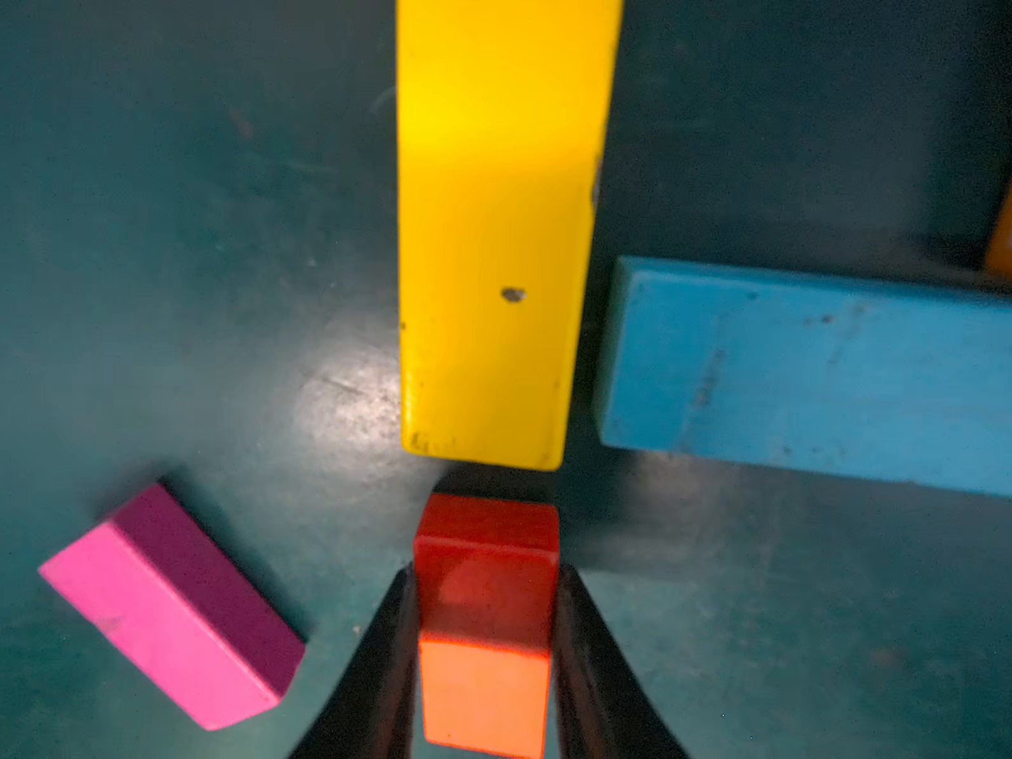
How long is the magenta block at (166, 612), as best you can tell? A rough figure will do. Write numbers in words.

six centimetres

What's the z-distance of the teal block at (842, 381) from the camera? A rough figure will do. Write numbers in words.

seven centimetres

